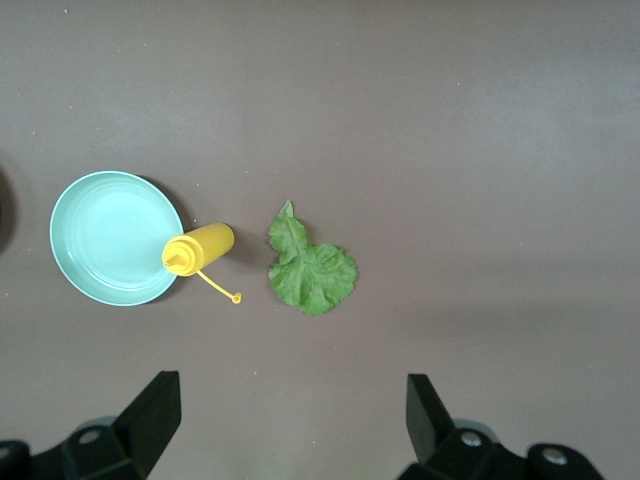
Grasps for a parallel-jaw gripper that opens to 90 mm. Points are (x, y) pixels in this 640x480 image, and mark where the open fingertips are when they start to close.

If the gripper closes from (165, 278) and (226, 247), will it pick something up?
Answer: Yes

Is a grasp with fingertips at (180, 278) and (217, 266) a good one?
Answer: Yes

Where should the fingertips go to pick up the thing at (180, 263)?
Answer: [[193, 220], [205, 291]]

